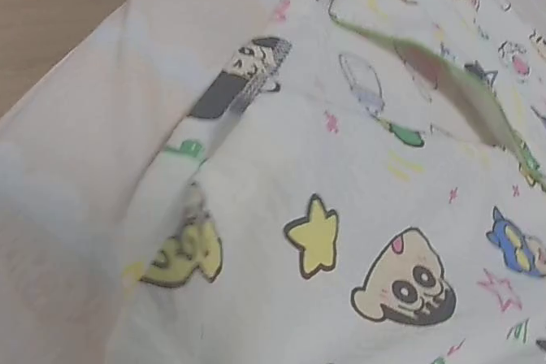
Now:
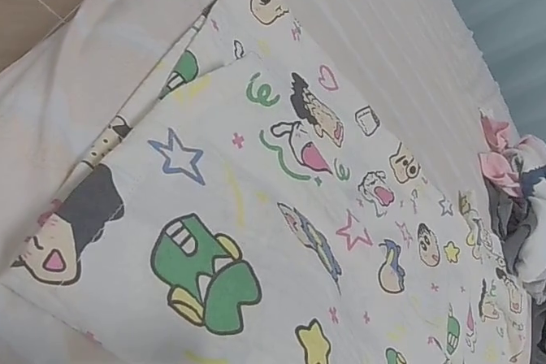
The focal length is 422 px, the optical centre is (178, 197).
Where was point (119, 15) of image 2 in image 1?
out of view
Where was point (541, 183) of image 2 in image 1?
out of view
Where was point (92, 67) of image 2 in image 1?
out of view
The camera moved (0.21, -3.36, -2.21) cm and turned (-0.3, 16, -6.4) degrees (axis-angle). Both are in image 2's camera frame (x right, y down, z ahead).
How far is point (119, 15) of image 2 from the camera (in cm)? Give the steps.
Match in image 1: out of view, so can't triangulate
Depth ≈ 23.4 cm
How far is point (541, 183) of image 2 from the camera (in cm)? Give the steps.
Match in image 1: out of view, so can't triangulate
Depth ≈ 57.3 cm
